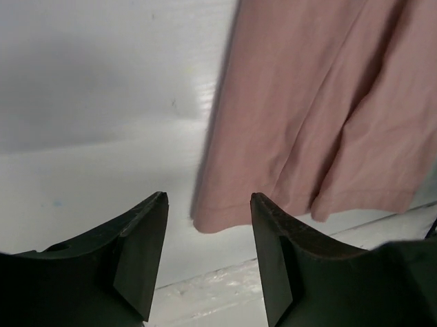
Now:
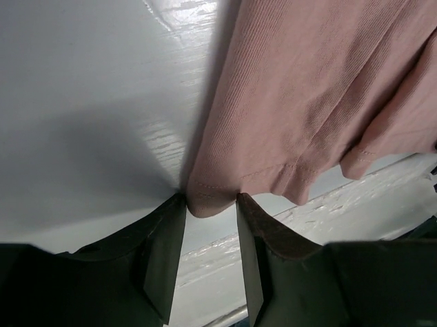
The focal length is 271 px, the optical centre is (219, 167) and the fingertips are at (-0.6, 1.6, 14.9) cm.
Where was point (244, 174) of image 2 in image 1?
[230, 205]
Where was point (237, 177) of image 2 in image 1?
[225, 207]
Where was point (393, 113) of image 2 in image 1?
[333, 172]
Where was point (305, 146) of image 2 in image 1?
[271, 190]
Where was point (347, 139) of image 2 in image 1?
[307, 191]
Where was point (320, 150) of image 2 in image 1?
[281, 193]
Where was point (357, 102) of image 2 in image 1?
[295, 162]
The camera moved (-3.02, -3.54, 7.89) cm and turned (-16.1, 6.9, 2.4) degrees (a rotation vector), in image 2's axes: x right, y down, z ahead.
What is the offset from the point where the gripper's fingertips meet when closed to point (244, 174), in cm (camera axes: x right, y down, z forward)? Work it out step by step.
In image 1: (230, 205)
Lens distortion: small
Without the rotation = (230, 205) rotated by (16.1, -6.9, -2.4) degrees = (197, 128)
Disparity in x = 197 − 244 = -47 px
Pixels from centre = 197 − 219 = -22 px
Depth = (focal length × move right − pixels from centre × move ahead) ÷ disparity = (271 × (-3.02) − (-22) × 7.89) ÷ (-47) = (-818.42 − (-173.58)) ÷ (-47) = -644.84 ÷ (-47) = 13.7 cm
Right of the camera = (x − centre x) × depth ÷ focal length = (244 − 219) × 13.7 ÷ 271 = 1.3 cm
Down from the camera = (y − centre y) × depth ÷ focal length = (174 − 167) × 13.7 ÷ 271 = 0.4 cm
Offset = (right, down, depth) − fingertips = (1.3, 0.4, 13.7) − (-0.6, 1.6, 14.9) = (1.9, -1.2, -1.2) cm
Between the fingers? maybe
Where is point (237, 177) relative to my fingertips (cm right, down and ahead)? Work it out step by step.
In image 1: (225, 207)
Lens distortion: small
Without the rotation = (225, 207) rotated by (16.1, -6.9, -2.4) degrees = (192, 131)
Disparity in y = 131 − 177 = -46 px
Pixels from centre = 131 − 167 = -36 px
Depth = (focal length × move down − pixels from centre × move ahead) ÷ disparity = (271 × (-3.54) − (-36) × 7.89) ÷ (-46) = (-959.34 − (-284.04)) ÷ (-46) = -675.3 ÷ (-46) = 14.7 cm
Right of the camera = (x − centre x) × depth ÷ focal length = (237 − 219) × 14.7 ÷ 271 = 1.0 cm
Down from the camera = (y − centre y) × depth ÷ focal length = (177 − 167) × 14.7 ÷ 271 = 0.5 cm
Offset = (right, down, depth) − fingertips = (1.0, 0.5, 14.7) − (-0.6, 1.6, 14.9) = (1.6, -1.1, -0.2) cm
Between the fingers? maybe
